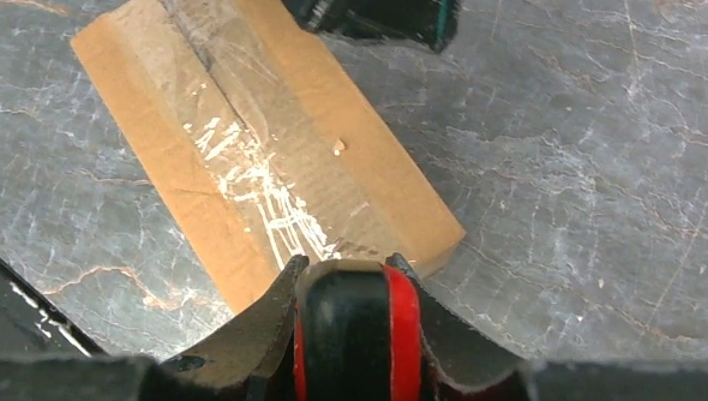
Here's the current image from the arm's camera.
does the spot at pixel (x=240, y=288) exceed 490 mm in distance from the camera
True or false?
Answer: False
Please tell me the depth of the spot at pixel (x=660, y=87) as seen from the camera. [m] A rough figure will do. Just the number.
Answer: 0.32
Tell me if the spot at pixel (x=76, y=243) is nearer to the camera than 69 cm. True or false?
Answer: True
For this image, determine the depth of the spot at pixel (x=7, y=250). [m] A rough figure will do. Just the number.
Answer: 0.36
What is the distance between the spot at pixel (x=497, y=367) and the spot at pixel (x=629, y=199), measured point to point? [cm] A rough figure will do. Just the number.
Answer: 28
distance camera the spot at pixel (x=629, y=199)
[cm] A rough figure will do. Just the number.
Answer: 31
